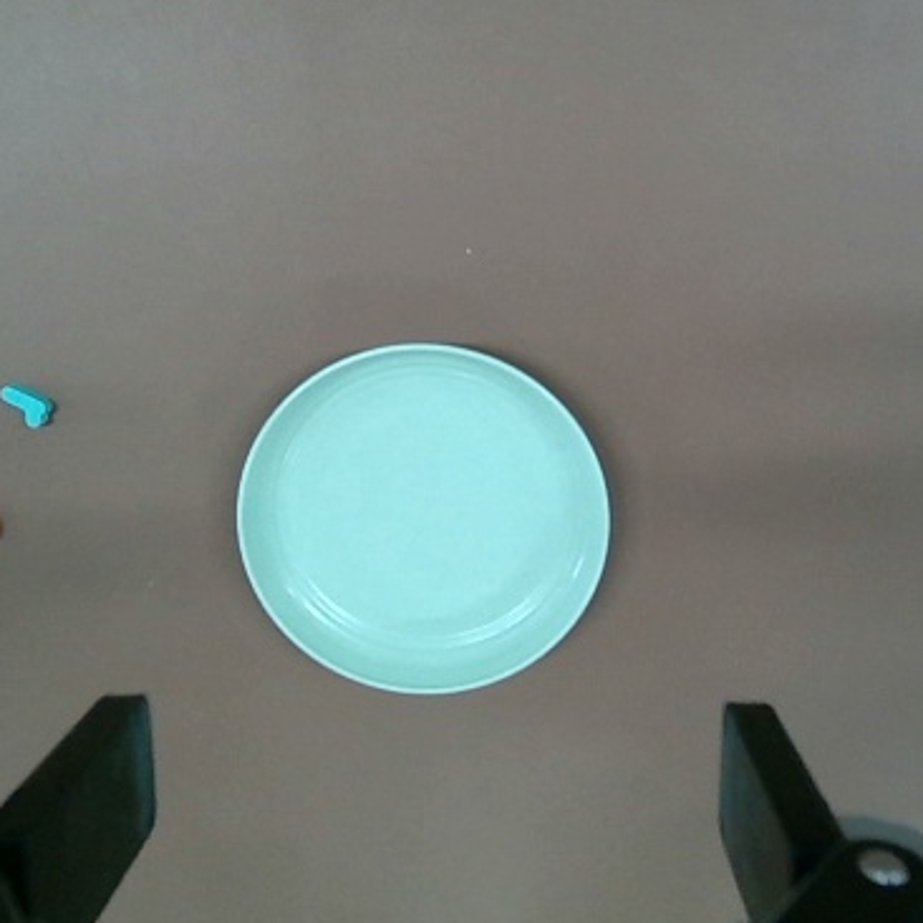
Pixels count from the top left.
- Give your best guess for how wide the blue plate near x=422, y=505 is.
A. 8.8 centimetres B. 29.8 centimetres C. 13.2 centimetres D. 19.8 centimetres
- D.
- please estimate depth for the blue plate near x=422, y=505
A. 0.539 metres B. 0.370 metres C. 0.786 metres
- A.
